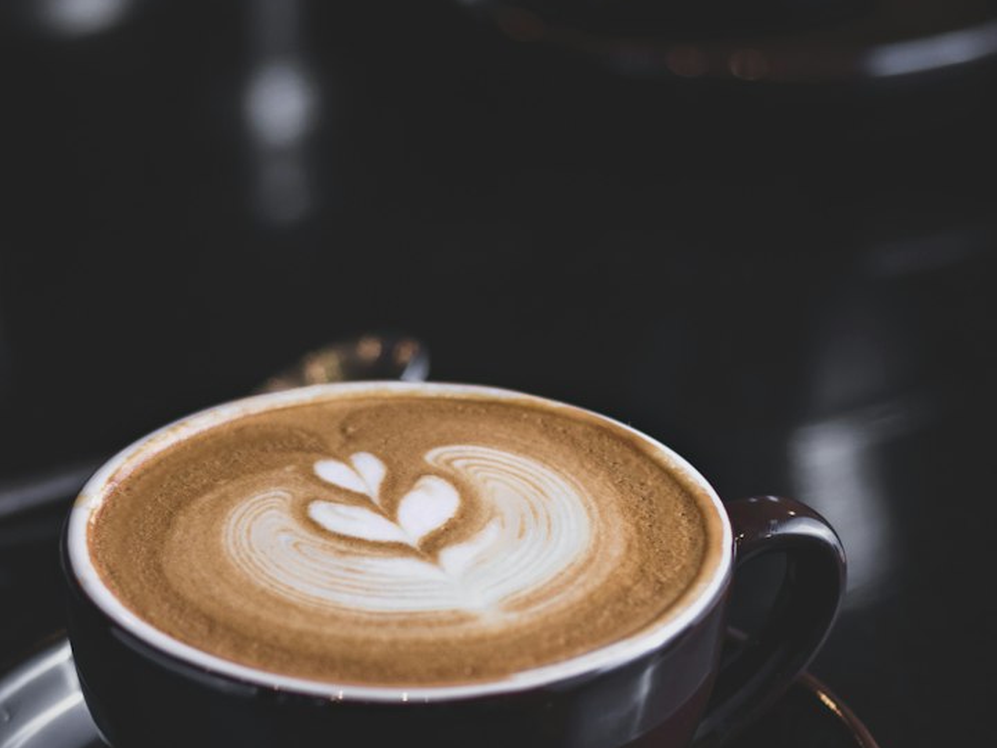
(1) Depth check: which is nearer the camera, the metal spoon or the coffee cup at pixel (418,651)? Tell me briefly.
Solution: The nearer one is the coffee cup.
